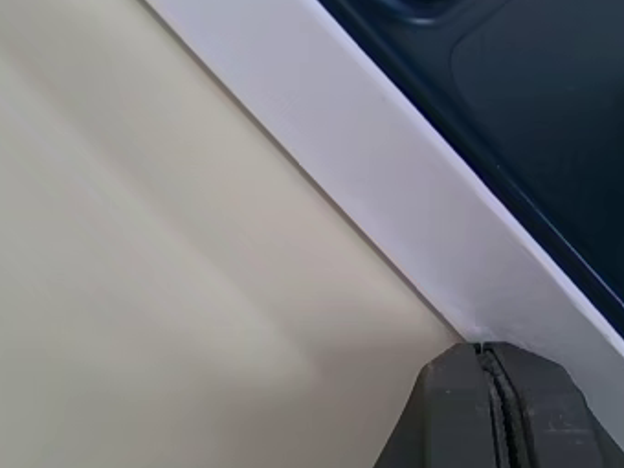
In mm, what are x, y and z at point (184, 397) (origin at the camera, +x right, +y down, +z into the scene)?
(-15, 20, 87)

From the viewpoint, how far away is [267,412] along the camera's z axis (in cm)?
9.1

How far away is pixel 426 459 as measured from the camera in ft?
0.21

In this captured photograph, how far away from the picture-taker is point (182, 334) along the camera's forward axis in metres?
0.09

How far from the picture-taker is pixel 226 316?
0.10m

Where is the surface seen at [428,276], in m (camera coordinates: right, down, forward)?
(0.016, 0.006, 0.096)

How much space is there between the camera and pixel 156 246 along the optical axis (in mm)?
97

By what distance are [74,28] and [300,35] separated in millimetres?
34

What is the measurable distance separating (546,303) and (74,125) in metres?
0.07

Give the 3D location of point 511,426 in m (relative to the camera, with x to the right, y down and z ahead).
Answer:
(0.020, 0.019, 0.069)

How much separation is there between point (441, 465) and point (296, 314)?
0.04 meters

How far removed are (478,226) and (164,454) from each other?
0.05 m

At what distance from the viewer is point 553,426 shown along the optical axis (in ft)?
0.22

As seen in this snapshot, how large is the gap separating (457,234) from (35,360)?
0.05m

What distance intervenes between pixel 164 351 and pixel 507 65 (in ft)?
0.19

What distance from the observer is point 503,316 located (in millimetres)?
90

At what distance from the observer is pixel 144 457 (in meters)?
0.08

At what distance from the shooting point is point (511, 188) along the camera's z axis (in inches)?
3.42
